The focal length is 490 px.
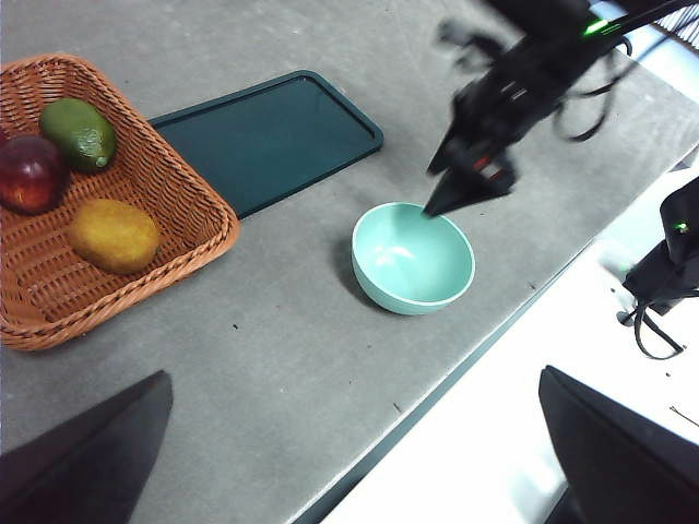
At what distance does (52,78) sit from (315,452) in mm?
446

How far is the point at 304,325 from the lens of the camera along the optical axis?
0.455 metres

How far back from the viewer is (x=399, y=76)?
721mm

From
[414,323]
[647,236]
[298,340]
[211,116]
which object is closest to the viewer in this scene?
[298,340]

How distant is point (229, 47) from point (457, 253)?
426 mm

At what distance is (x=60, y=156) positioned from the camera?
1.429 feet

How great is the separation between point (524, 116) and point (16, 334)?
0.402 meters

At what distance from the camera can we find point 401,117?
66.9 centimetres

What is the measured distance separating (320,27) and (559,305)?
1.733 feet

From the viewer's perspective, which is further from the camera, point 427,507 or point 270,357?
point 270,357

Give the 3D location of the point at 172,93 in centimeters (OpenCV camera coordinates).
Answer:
(-22.1, -20.2, 59.3)

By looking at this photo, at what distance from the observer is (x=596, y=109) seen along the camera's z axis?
0.793 metres

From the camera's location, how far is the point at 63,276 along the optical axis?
423 millimetres

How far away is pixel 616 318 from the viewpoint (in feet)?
1.801

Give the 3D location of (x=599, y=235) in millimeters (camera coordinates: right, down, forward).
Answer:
(302, -34, 623)

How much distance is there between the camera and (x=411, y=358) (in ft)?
1.514

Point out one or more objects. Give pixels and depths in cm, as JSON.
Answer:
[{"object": "wicker basket", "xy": [186, 186], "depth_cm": 44.4}, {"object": "teal bowl", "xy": [413, 255], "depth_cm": 53.1}, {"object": "golden fruit", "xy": [113, 234], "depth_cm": 40.2}, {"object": "dark plate", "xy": [268, 138], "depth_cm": 58.3}]

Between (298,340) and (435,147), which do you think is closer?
(298,340)
